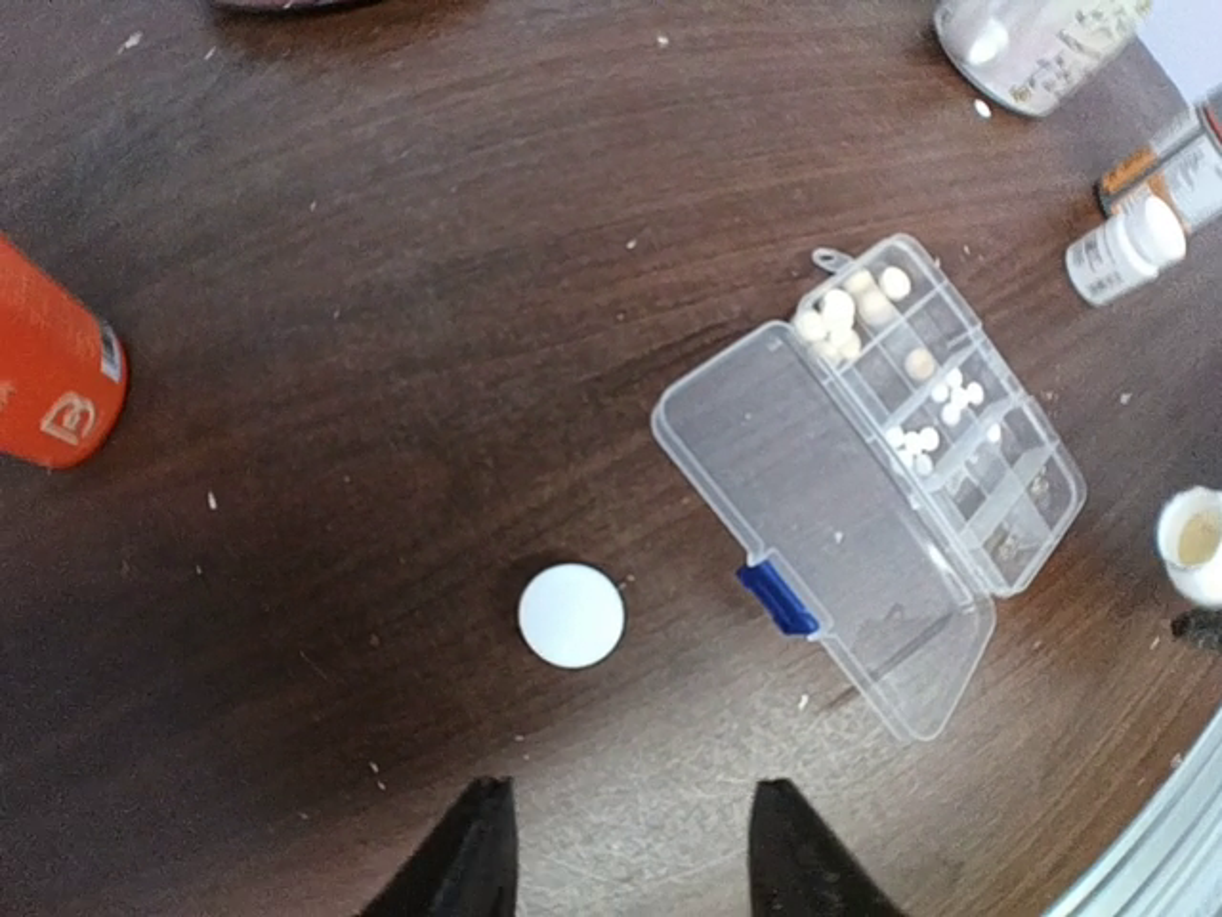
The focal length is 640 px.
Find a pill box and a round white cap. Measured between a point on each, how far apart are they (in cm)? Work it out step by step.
Pill box: at (884, 553), depth ~ 20.6 cm
Round white cap: at (569, 610), depth ~ 17.2 cm
Offset across the image ~ 10.4 cm
Depth offset = 20.6 - 17.2 = 3.4 cm
Total distance = sqrt(offset across the image**2 + depth offset**2) = sqrt(10.4**2 + 3.4**2) = 10.9 cm
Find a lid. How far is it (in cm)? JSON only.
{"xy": [753, 428], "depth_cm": 20.6}
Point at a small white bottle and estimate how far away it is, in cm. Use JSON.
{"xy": [1127, 253], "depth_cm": 21.9}
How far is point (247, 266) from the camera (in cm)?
18.5
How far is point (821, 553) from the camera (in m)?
0.202
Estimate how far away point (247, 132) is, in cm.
19.4
